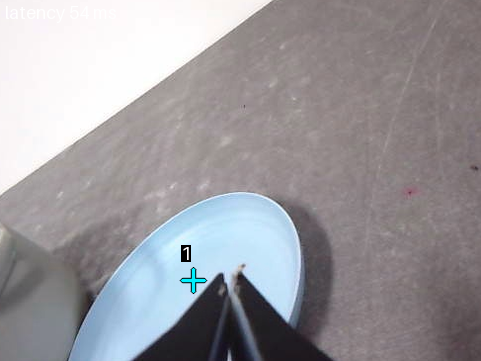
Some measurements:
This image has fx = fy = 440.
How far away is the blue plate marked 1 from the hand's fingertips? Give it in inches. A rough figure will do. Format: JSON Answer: {"result_in": 9}
